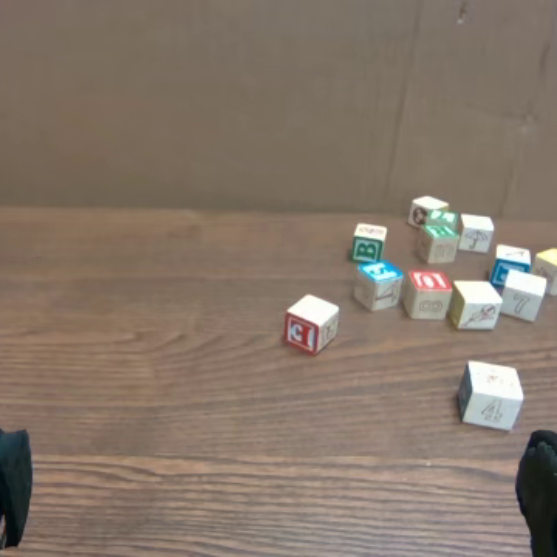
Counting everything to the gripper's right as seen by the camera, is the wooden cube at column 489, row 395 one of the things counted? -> yes
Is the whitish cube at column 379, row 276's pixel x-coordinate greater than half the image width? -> yes
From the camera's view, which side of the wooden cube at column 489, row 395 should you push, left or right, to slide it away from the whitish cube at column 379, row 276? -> left
